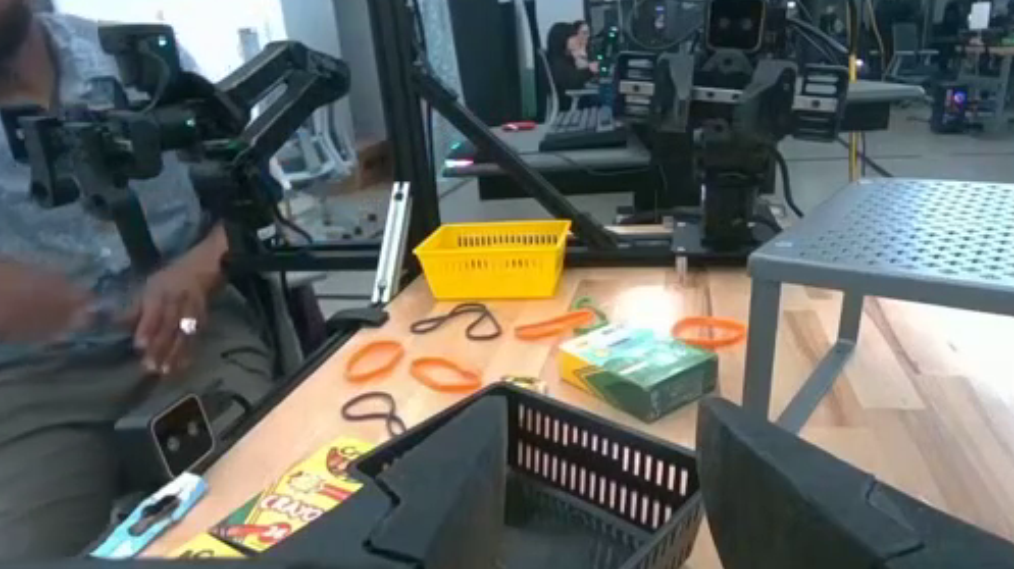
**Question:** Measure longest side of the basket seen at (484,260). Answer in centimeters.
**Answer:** 14.8 centimetres.

